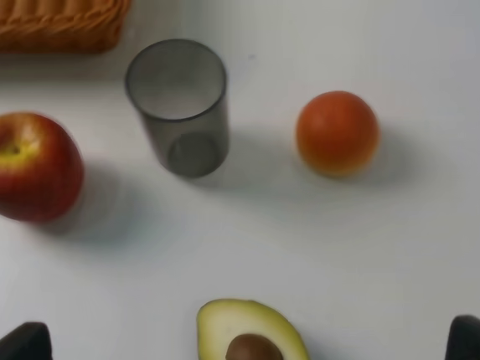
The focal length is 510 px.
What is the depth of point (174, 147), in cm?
36.4
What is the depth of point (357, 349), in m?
0.359
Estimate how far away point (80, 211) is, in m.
0.402
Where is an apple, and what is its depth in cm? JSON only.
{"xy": [24, 166], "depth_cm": 34.0}
